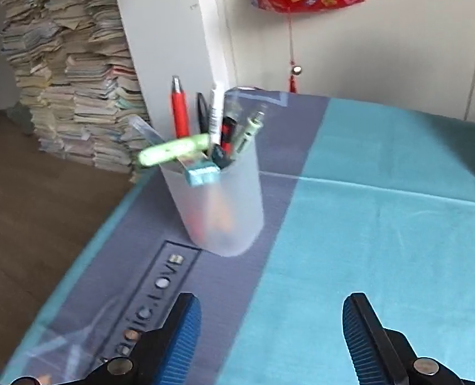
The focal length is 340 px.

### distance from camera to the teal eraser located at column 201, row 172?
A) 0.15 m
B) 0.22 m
B

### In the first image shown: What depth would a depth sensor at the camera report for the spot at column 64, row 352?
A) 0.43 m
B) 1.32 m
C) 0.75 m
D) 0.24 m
D

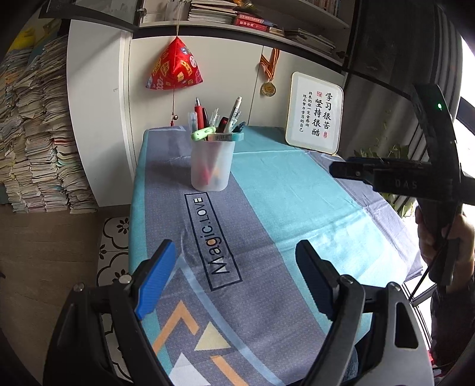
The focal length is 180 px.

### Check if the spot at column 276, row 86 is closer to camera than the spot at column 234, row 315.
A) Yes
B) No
B

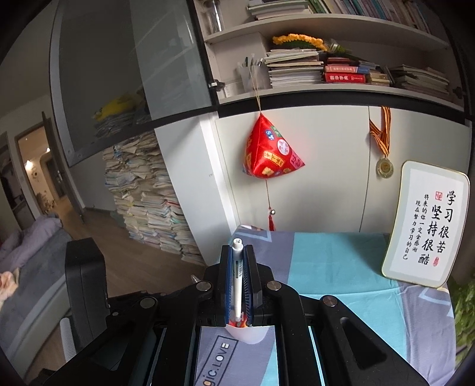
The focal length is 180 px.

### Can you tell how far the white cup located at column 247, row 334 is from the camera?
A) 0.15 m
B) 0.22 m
B

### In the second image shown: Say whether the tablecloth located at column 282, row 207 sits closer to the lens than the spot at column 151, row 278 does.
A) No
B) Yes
A

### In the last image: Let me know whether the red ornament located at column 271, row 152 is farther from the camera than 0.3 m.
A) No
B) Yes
B

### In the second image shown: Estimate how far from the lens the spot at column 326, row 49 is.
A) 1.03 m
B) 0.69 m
B

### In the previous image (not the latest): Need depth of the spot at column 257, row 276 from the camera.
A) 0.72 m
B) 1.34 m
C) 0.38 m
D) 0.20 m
D

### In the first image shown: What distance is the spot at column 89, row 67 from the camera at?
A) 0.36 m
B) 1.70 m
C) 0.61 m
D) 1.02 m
D

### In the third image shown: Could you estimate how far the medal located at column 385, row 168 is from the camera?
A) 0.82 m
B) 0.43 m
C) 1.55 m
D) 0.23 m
B

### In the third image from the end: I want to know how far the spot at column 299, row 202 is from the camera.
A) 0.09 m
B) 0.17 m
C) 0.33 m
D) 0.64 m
C

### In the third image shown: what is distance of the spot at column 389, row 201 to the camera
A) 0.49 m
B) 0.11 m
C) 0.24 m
A

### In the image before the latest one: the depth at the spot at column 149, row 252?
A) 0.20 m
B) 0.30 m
A

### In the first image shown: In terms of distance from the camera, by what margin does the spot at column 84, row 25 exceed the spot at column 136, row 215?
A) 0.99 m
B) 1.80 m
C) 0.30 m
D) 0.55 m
D

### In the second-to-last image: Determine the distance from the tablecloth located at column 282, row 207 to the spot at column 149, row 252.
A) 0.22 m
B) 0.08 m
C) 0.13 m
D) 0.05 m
A

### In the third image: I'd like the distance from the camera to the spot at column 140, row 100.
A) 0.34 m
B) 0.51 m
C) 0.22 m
A

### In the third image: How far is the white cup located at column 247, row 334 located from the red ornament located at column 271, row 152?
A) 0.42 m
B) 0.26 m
A

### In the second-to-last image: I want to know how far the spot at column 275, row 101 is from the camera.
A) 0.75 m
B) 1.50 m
A

